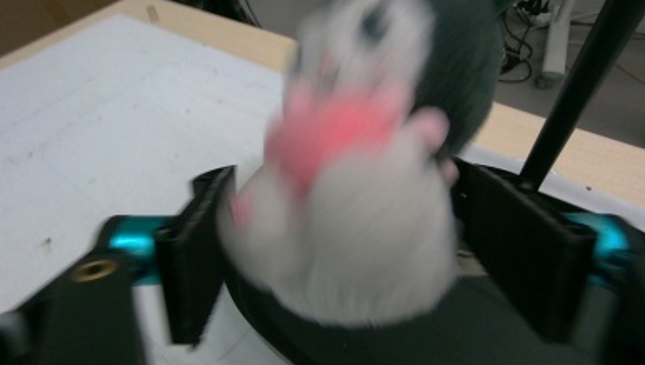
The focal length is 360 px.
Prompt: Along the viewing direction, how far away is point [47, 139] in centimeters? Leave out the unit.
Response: 33

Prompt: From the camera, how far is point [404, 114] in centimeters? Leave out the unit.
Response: 9

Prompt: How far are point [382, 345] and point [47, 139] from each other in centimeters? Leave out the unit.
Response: 35

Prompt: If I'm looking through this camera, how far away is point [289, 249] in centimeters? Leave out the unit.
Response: 9

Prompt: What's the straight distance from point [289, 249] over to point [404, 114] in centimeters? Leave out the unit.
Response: 4

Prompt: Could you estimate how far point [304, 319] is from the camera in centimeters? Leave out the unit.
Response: 20

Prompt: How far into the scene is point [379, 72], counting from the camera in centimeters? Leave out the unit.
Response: 9

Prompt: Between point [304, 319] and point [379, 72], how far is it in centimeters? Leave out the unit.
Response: 16

